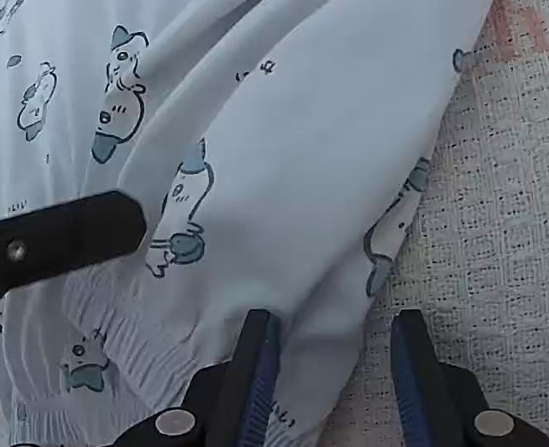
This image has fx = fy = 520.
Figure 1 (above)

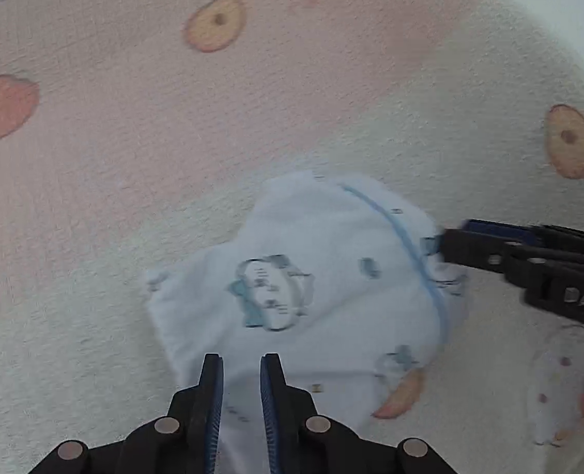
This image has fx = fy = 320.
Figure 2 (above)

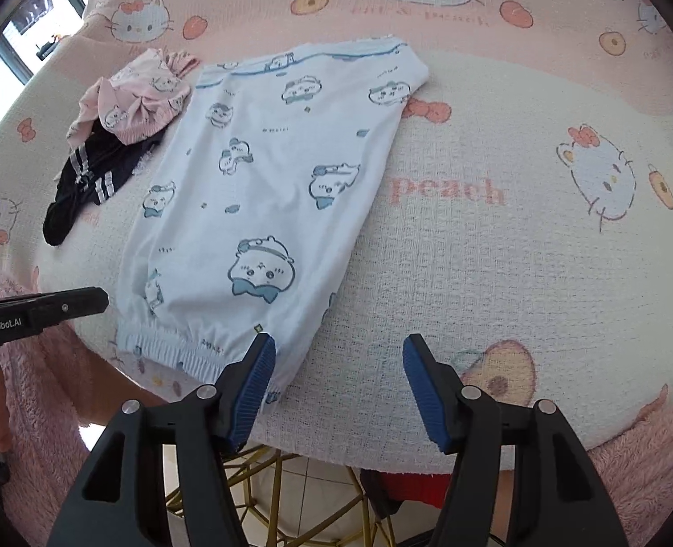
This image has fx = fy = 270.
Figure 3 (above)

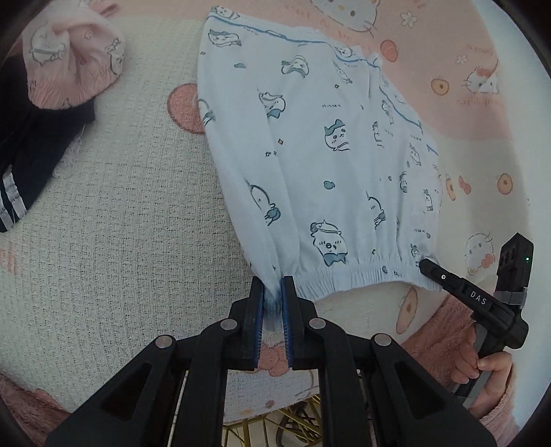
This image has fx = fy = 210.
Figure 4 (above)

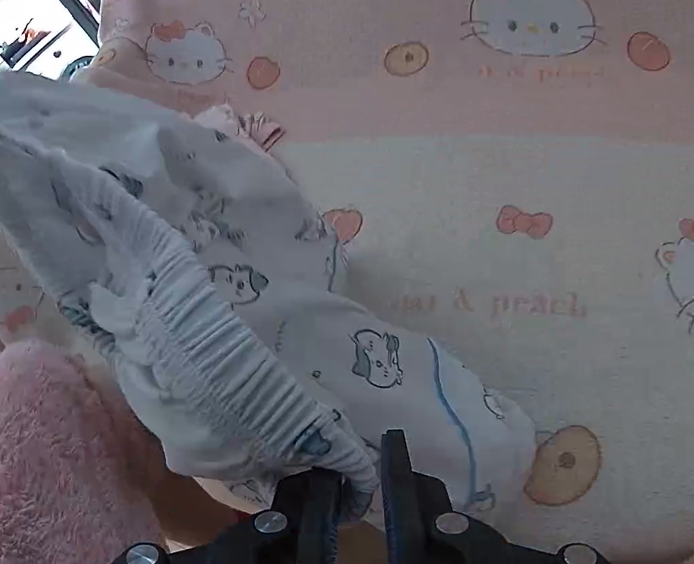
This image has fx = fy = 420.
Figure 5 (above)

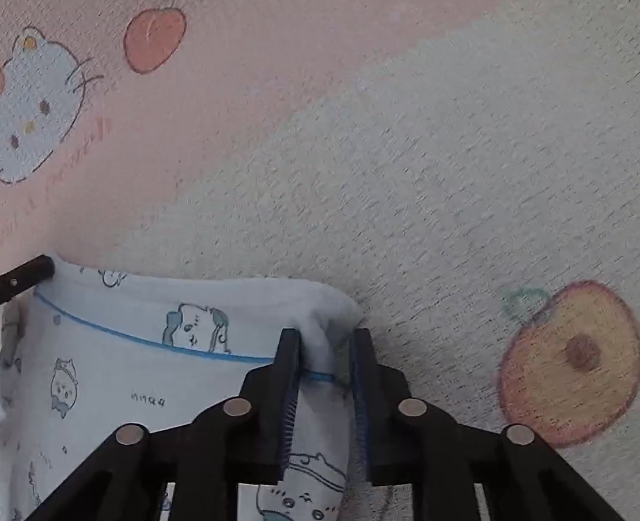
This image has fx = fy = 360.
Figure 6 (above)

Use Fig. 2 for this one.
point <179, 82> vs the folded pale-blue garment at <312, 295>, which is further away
Point <179, 82> is the more distant one.
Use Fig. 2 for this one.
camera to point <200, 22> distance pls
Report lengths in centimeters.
I'd estimate 23.1 cm.
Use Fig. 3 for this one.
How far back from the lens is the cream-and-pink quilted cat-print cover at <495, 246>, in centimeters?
The camera is 14.6 cm from the cream-and-pink quilted cat-print cover at <495, 246>.
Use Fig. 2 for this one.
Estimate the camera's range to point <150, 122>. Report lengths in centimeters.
Roughly 21.2 cm from the viewpoint.
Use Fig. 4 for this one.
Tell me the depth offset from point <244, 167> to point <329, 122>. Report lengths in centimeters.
Point <329, 122> is farther by 4.3 cm.
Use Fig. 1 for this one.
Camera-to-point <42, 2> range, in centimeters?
Somewhere near 23.3 cm.
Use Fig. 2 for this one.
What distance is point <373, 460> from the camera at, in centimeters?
The depth is 6.1 cm.
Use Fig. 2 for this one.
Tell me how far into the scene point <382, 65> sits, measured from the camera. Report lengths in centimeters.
The camera is 24.7 cm from point <382, 65>.
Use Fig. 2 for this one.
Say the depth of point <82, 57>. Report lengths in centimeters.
Somewhere near 19.3 cm.
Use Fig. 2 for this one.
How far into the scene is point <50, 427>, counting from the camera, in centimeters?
I'd say 9.4 cm.
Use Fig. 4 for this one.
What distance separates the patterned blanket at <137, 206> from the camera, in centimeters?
About 11.2 cm.
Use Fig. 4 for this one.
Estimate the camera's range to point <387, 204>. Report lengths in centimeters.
Estimated at 19.1 cm.
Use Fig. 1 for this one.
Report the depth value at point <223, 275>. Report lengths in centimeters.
Depth: 13.6 cm.
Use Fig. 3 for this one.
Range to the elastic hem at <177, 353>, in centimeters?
Estimated at 15.1 cm.
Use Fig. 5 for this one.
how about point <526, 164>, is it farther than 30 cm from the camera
Yes.
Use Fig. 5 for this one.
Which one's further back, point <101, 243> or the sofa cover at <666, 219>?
I'd go with the sofa cover at <666, 219>.
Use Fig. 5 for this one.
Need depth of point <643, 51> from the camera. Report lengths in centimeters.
The depth is 39.0 cm.
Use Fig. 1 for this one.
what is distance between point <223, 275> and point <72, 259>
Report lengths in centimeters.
Around 4.1 cm, point to point.
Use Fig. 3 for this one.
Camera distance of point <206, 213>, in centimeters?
Depth: 18.2 cm.
